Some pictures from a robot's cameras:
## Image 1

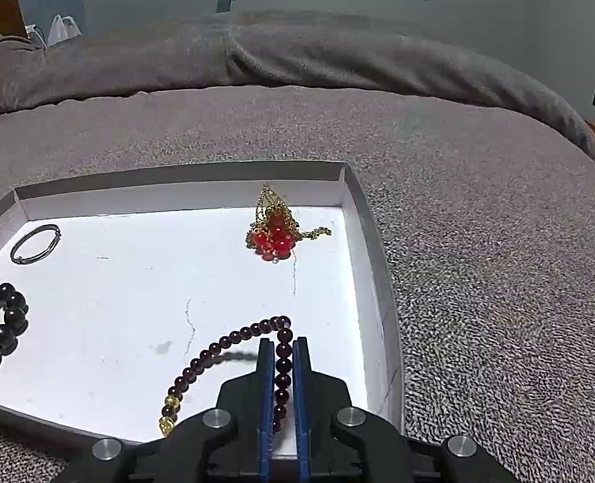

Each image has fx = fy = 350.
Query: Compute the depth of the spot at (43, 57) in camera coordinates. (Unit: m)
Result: 0.855m.
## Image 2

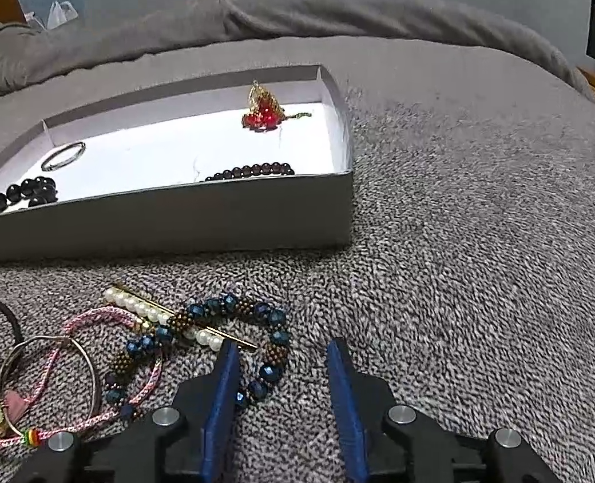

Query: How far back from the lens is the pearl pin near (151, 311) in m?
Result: 0.127m.
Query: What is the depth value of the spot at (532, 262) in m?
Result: 0.133m.
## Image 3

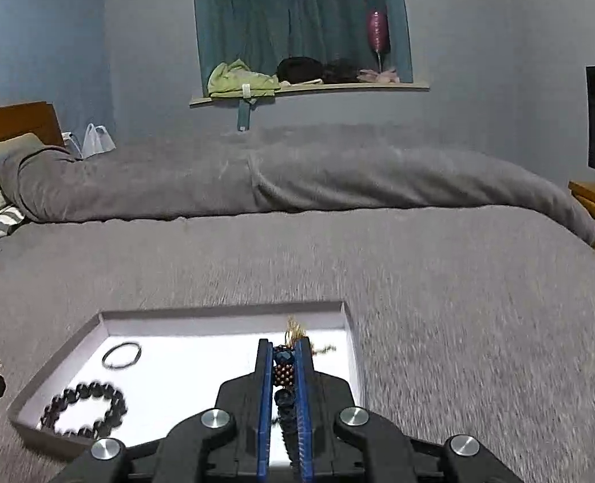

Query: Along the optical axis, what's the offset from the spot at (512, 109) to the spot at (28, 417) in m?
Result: -1.801m.
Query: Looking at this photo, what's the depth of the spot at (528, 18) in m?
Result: 1.565m.
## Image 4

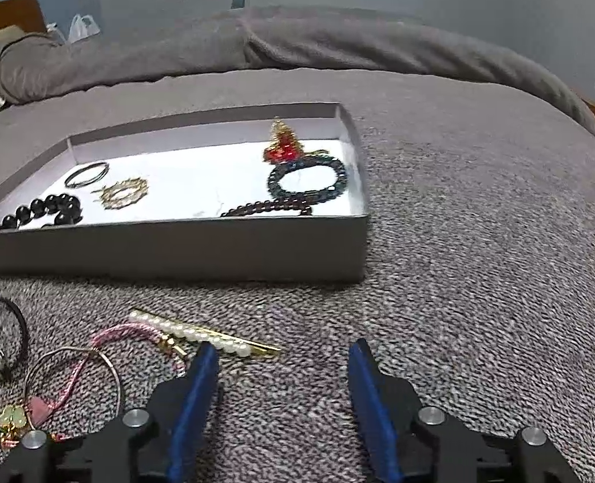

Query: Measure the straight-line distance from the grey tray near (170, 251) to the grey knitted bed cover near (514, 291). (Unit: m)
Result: 0.167m.
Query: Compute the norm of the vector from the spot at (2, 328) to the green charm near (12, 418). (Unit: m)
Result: 0.059m.
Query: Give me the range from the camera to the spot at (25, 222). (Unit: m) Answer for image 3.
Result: 1.025m.
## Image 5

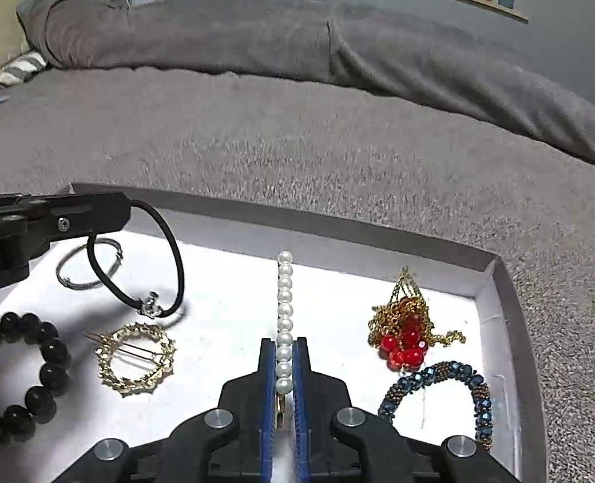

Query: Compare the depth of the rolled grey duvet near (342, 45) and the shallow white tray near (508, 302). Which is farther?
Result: The rolled grey duvet.
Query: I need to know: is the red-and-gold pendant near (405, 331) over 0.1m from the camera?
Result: Yes.
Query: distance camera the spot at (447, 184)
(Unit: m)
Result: 0.316m.
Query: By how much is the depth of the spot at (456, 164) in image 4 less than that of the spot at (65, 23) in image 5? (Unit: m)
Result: 0.521m.
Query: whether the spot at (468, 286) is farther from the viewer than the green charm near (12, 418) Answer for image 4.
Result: Yes.
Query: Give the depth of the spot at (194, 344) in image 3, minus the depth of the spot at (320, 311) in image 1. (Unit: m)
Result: 0.180m.
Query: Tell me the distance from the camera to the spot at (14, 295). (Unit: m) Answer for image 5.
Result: 0.174m.
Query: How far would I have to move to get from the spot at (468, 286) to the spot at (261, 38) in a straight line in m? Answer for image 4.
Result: 0.721m.
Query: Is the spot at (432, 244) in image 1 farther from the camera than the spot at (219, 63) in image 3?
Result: No.
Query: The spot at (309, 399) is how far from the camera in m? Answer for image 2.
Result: 0.106m.
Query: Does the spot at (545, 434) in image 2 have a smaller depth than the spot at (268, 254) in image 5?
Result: Yes.
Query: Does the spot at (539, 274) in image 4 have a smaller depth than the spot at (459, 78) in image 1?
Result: Yes.
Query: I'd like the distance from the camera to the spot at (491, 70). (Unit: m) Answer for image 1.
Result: 0.562m.
